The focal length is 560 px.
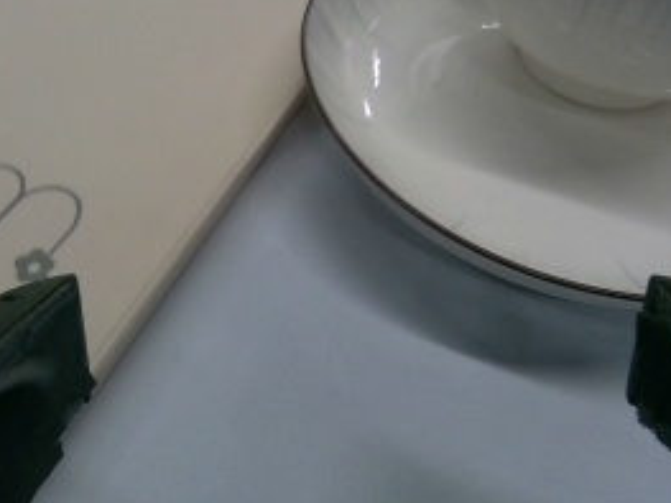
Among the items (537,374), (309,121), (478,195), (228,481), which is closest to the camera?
(228,481)

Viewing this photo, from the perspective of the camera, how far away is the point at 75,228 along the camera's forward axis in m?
0.17

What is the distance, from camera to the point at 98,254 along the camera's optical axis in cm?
16.1

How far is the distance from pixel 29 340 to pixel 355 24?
17.0 centimetres

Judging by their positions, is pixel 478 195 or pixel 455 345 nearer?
pixel 455 345

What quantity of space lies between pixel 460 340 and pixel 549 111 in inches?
3.80

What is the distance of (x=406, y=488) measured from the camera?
132 mm

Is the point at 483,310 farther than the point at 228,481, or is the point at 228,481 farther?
the point at 483,310

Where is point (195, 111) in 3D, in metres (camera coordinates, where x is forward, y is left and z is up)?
(0.197, 0.051, 0.050)

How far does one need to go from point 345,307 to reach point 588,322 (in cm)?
6.9

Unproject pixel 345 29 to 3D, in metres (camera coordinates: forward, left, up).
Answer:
(0.199, -0.003, 0.079)

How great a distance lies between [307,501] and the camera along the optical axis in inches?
5.08

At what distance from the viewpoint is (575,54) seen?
0.16 metres

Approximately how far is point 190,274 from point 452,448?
86 millimetres

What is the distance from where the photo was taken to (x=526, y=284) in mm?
138

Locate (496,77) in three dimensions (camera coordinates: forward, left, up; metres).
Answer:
(0.208, -0.059, 0.064)

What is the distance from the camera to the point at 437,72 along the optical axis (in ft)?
0.68

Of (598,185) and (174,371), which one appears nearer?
(174,371)

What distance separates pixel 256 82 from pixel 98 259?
0.295ft

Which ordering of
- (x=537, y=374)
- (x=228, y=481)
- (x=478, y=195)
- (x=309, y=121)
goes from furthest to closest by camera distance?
(x=309, y=121) → (x=478, y=195) → (x=537, y=374) → (x=228, y=481)

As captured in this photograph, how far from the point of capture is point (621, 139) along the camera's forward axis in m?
0.19

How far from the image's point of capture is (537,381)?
15.0cm

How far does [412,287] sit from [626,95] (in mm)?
98
